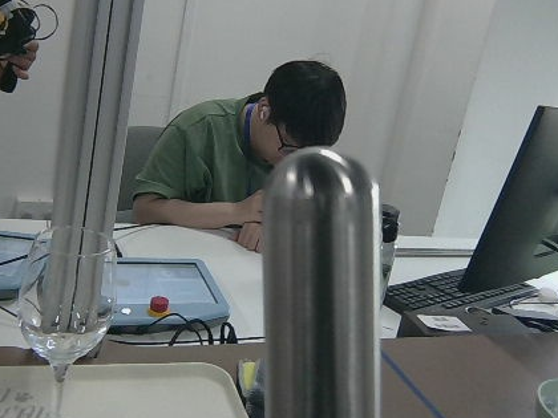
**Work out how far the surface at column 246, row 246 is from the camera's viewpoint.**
I'd say 1.395 m.

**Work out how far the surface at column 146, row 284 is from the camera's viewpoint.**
I'd say 1.067 m.

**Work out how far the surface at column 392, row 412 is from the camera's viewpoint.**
I'd say 0.705 m.

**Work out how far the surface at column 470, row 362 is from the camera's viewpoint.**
I'd say 0.852 m.

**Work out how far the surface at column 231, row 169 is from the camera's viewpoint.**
I'd say 1.503 m.

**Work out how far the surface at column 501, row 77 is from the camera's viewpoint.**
I'd say 2.313 m.

